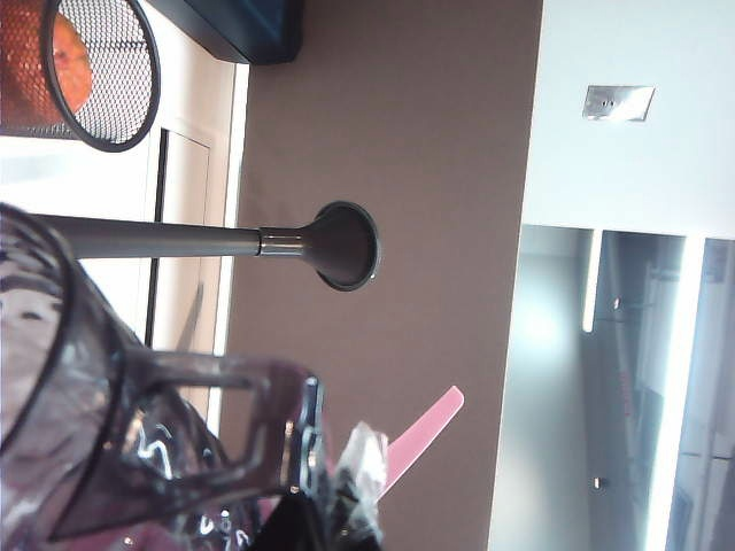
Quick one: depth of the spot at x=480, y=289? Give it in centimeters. 54.2 centimeters
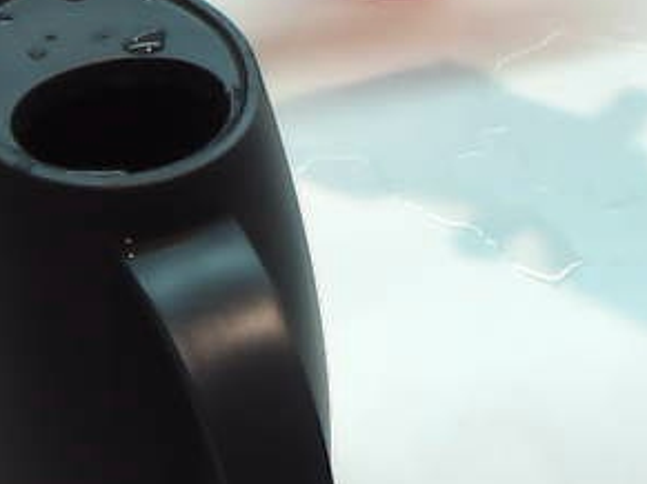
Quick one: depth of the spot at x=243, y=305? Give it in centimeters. 22.0 centimeters
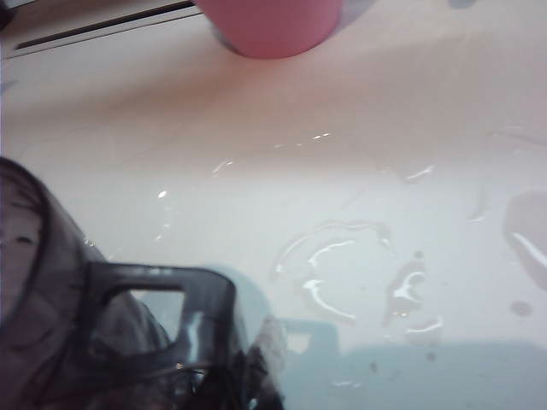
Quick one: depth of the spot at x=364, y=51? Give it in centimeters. 23.1 centimeters
